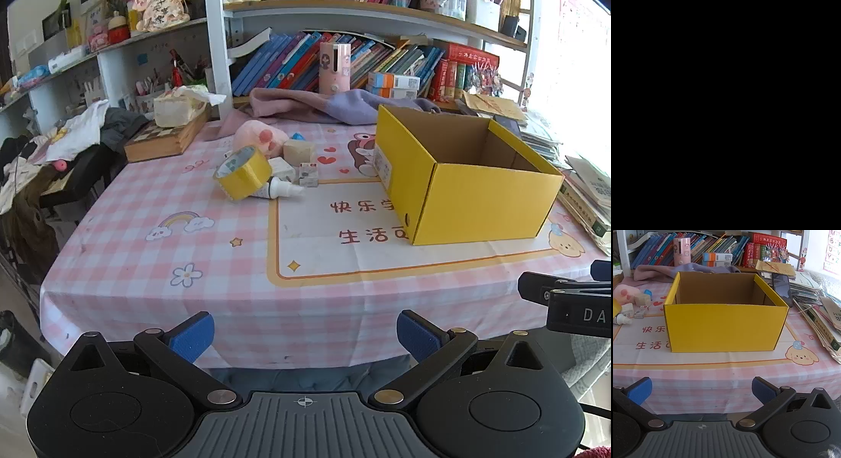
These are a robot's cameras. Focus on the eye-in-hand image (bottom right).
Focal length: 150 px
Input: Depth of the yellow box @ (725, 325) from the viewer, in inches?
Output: 11.7 in.
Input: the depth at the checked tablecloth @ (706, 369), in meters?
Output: 0.307 m.
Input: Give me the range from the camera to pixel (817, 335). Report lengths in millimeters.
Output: 435 mm.
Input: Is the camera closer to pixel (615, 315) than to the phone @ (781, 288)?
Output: Yes.
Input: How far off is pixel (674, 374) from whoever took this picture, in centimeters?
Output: 28.6 cm.
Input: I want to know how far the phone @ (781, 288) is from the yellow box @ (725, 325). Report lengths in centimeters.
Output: 38.9 cm.
